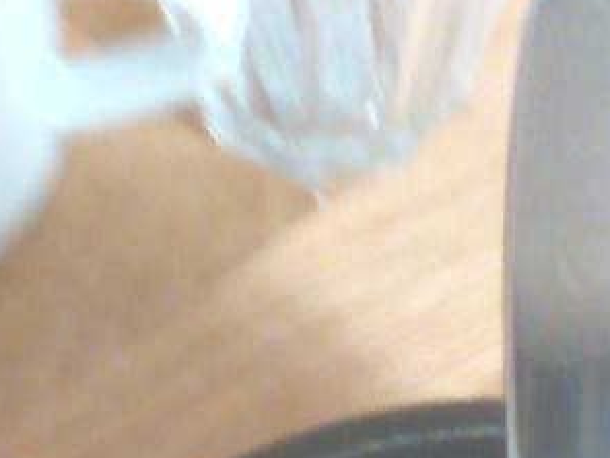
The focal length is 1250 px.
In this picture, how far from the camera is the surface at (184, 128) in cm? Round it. 30 cm
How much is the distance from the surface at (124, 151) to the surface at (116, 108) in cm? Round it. 3 cm
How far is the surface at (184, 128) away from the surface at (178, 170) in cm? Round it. 1 cm
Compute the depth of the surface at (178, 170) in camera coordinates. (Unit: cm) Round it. 30 cm
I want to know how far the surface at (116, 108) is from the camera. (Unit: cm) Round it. 27 cm
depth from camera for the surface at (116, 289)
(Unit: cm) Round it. 28 cm
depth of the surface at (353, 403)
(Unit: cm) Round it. 27 cm
